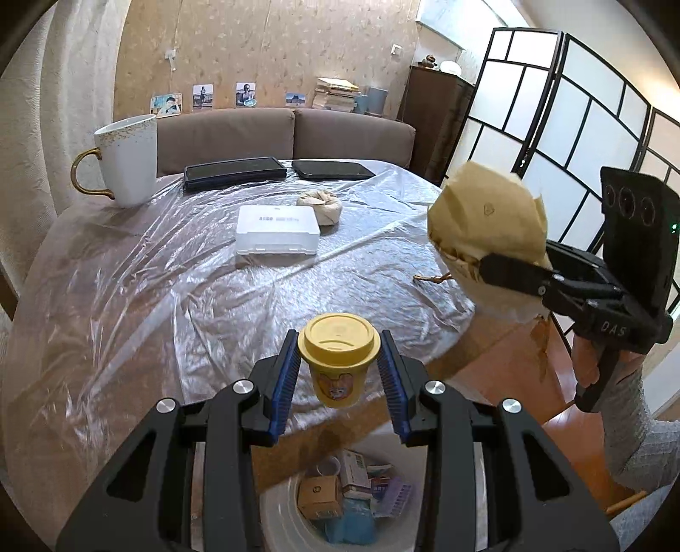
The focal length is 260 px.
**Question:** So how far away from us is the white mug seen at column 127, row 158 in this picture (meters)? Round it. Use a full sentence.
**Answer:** The z-distance from the camera to the white mug seen at column 127, row 158 is 0.21m.

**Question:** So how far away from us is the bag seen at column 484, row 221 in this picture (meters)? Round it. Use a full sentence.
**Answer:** The z-distance from the camera to the bag seen at column 484, row 221 is 0.13m.

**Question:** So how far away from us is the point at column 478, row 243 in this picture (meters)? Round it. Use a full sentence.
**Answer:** The z-distance from the camera to the point at column 478, row 243 is 0.14m.

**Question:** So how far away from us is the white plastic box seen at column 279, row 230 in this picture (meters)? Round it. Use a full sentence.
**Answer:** The z-distance from the camera to the white plastic box seen at column 279, row 230 is 0.22m.

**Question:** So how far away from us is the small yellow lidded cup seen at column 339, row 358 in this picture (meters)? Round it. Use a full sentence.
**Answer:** The z-distance from the camera to the small yellow lidded cup seen at column 339, row 358 is 0.10m.

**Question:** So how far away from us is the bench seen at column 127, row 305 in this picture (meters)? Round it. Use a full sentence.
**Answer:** The z-distance from the camera to the bench seen at column 127, row 305 is 0.16m.

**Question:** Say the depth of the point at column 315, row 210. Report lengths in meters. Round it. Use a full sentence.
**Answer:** Along the camera's viewing axis, the point at column 315, row 210 is 0.27m out.

